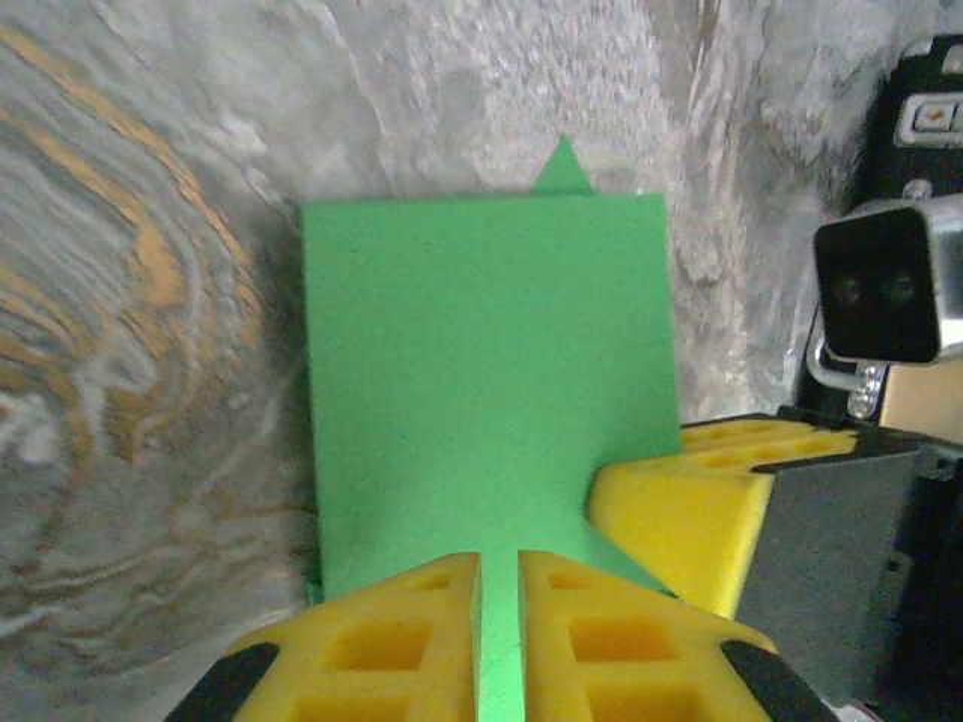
Operator: What's the left/right, up/down, in/out move that gets the jaws onto the paper plane at (482, 376)? Round it. Reply in plain English.
Robot: 0 inches left, 1 inch up and 1 inch forward in the gripper frame.
